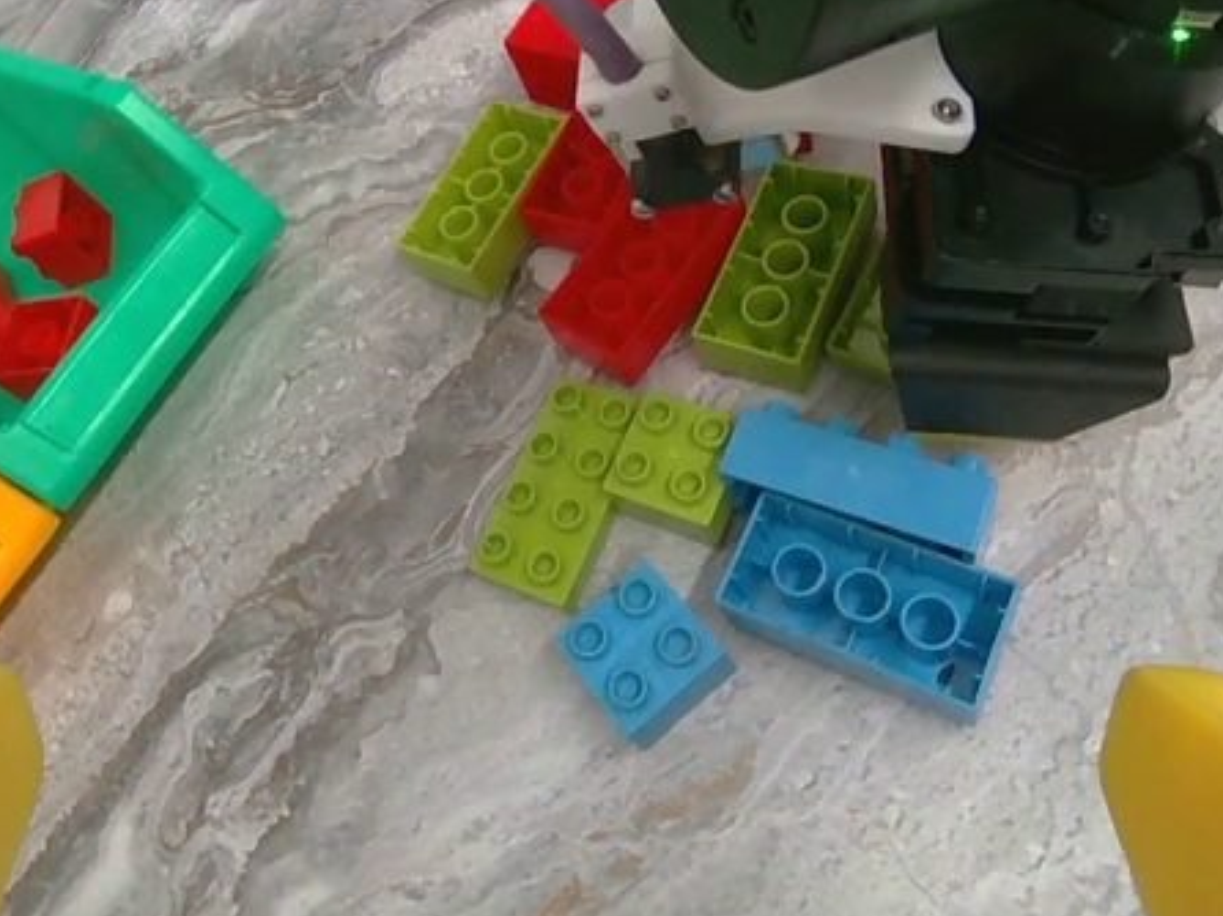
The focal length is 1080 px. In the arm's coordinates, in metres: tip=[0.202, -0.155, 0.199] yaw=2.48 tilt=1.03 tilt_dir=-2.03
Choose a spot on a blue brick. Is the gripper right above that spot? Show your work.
Blue brick: at (637, 645)
Going straight down, the gripper lands at: (830, 891)
Error right in the image ~ -0.039 m
Error up in the image ~ 0.055 m
Image right, in the arm's axes = (cos(yaw), sin(yaw)) = (cos(2.48), sin(2.48)) = (-0.789, 0.614)
Image up, in the arm's axes = (-sin(yaw), cos(yaw)) = (-0.614, -0.789)
Move = error right * image right + error up * image up = -0.039 * (-0.789, 0.614) + 0.055 * (-0.614, -0.789) = (-0.003, -0.067) m
New position = tip + move = (0.202, -0.155) + (-0.003, -0.067) = (0.199, -0.222) m
Distance to move = sqrt((-0.003)**2 + (-0.067)**2) = 0.067 m
Lined up (within 0.02 m)? 0.067 >= 0.02, so no
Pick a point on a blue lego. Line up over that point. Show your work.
Blue lego: at (887, 486)
Going straight down, the gripper lands at: (830, 891)
Error right in the image ~ 0.027 m
Error up in the image ~ 0.083 m
Image right, in the arm's axes = (cos(yaw), sin(yaw)) = (cos(2.48), sin(2.48)) = (-0.789, 0.614)
Image up, in the arm's axes = (-sin(yaw), cos(yaw)) = (-0.614, -0.789)
Move = error right * image right + error up * image up = 0.027 * (-0.789, 0.614) + 0.083 * (-0.614, -0.789) = (-0.072, -0.049) m
New position = tip + move = (0.202, -0.155) + (-0.072, -0.049) = (0.130, -0.204) m
Distance to move = sqrt((-0.072)**2 + (-0.049)**2) = 0.087 m
Lined up before the move (within 0.02 m)? 0.087 >= 0.02, so no
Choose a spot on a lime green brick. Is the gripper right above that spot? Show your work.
Lime green brick: at (467, 239)
Going straight down, the gripper lands at: (830, 891)
Error right in the image ~ -0.089 m
Error up in the image ~ 0.188 m
Image right, in the arm's axes = (cos(yaw), sin(yaw)) = (cos(2.48), sin(2.48)) = (-0.789, 0.614)
Image up, in the arm's axes = (-sin(yaw), cos(yaw)) = (-0.614, -0.789)
Move = error right * image right + error up * image up = -0.089 * (-0.789, 0.614) + 0.188 * (-0.614, -0.789) = (-0.045, -0.203) m
New position = tip + move = (0.202, -0.155) + (-0.045, -0.203) = (0.157, -0.358) m
Distance to move = sqrt((-0.045)**2 + (-0.203)**2) = 0.208 m
Lined up (within 0.02 m)? 0.208 >= 0.02, so no
